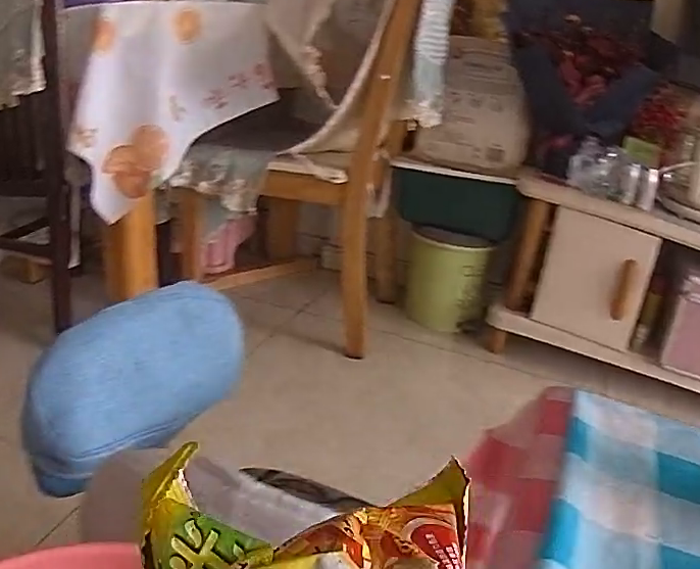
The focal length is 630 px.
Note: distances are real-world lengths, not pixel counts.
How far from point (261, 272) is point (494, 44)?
90.2cm

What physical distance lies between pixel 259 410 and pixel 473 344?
0.60 meters

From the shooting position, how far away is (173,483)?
0.11 metres

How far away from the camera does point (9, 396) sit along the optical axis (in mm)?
1183

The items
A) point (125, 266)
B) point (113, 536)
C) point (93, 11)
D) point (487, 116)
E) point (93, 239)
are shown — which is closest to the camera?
point (113, 536)

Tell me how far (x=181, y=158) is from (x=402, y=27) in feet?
1.64

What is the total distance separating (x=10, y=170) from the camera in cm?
124.5

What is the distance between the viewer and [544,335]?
1.44m

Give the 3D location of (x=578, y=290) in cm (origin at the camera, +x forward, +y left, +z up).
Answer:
(139.2, -52.4, 0.4)

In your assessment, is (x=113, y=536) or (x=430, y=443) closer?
(x=113, y=536)

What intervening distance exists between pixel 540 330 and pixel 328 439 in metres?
0.60

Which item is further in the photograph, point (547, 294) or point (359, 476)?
point (547, 294)

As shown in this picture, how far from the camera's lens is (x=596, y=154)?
1294 millimetres

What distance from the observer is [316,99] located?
1.27m

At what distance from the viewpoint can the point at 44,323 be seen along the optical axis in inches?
58.28

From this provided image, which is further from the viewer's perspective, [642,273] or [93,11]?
[642,273]

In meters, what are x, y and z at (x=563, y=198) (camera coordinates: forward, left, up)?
(1.336, -0.468, 0.206)

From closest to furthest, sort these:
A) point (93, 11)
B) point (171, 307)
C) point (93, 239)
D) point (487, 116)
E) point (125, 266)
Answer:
point (171, 307), point (93, 11), point (125, 266), point (93, 239), point (487, 116)

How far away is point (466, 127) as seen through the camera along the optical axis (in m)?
1.52

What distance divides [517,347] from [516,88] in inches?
25.85

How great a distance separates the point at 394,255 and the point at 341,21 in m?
0.64

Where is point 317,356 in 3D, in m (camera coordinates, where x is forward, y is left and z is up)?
(1.440, 0.074, -0.164)

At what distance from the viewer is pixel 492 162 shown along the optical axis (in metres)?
1.50
